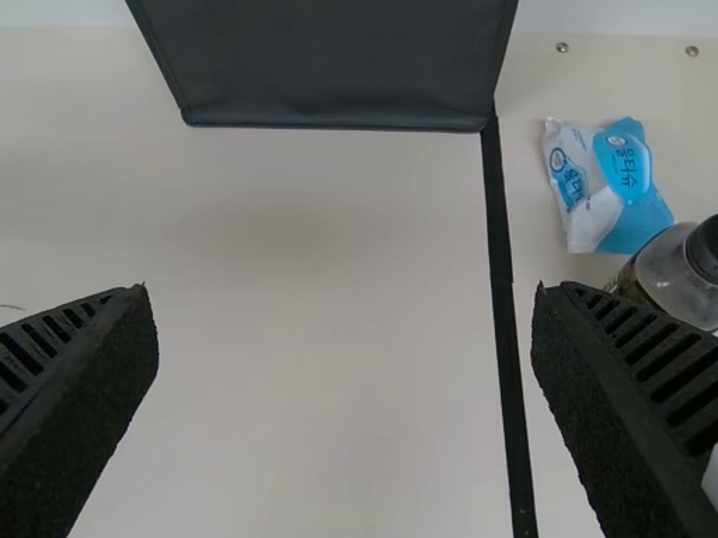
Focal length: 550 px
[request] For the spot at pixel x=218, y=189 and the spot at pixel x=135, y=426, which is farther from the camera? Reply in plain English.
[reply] My answer is the spot at pixel x=218, y=189.
